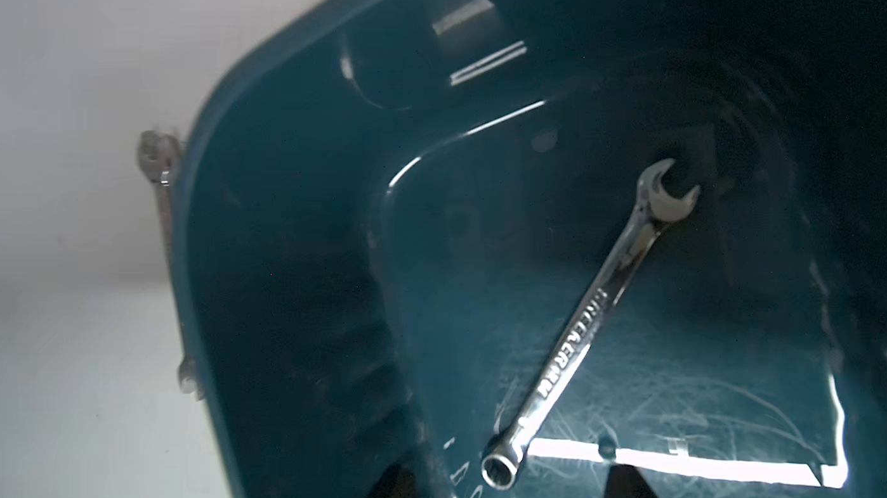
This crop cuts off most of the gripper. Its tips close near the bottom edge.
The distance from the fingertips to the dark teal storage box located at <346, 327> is eight centimetres.
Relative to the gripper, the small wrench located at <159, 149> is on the left.
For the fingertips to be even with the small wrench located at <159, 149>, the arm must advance fourteen centimetres.
